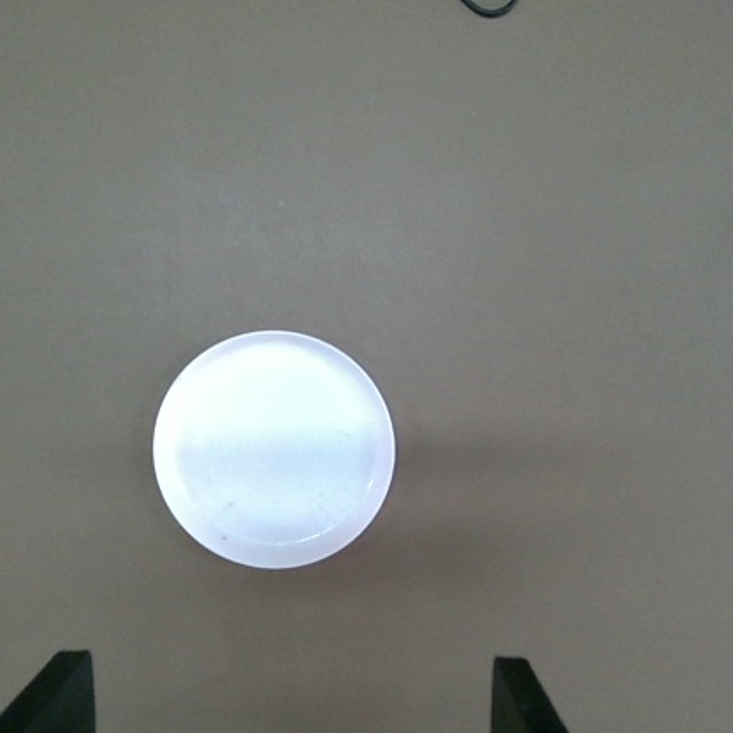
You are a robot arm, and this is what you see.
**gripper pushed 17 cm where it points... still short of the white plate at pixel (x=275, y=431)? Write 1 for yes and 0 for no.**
1

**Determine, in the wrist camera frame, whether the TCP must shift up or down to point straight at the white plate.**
up

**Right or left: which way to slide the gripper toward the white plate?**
left

